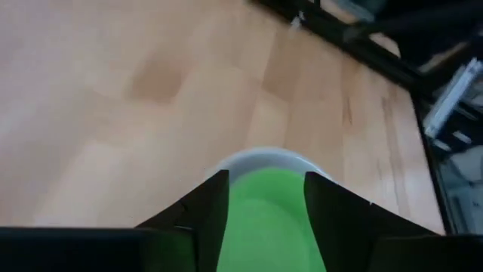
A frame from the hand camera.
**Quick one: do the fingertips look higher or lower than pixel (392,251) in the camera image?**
higher

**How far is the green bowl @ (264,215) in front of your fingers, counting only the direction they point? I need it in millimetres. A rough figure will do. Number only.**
96

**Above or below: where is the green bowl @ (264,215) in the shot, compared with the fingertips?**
below

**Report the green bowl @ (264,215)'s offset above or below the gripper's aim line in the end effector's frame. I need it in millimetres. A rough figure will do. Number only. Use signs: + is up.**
-92

